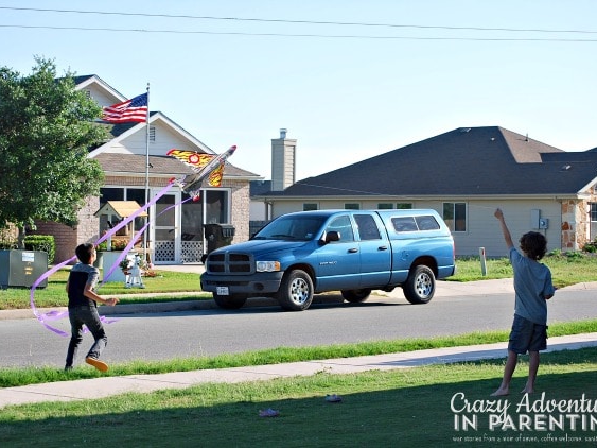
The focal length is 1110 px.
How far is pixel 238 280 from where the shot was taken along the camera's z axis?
2117cm

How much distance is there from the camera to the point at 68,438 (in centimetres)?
830

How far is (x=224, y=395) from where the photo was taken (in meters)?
10.6

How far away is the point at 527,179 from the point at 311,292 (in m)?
24.4

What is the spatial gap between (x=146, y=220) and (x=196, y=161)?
2.33m

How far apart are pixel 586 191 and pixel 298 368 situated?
1277 inches

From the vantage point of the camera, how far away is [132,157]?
35.3 metres

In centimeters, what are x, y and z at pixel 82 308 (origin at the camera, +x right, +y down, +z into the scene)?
(-242, 94, 1236)

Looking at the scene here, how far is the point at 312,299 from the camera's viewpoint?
892 inches

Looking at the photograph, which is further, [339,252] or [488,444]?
[339,252]

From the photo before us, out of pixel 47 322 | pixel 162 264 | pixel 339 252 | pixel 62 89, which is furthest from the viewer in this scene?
pixel 162 264

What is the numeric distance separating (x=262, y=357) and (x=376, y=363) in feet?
4.66

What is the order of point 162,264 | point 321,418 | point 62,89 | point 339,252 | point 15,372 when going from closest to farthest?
point 321,418 < point 15,372 < point 339,252 < point 62,89 < point 162,264

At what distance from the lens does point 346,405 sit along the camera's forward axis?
32.2 ft

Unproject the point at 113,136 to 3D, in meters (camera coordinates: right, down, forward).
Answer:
(-5.89, -2.79, 35.27)

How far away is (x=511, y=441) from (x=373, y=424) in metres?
1.34

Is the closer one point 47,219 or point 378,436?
point 378,436

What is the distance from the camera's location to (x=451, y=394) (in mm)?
10119

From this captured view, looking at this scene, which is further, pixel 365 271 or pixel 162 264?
pixel 162 264

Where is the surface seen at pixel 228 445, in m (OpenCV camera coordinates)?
(-0.49, 1.55, 7.76)

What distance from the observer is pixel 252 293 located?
21.0 m

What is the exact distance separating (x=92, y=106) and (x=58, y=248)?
6919 millimetres

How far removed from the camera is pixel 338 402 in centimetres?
996
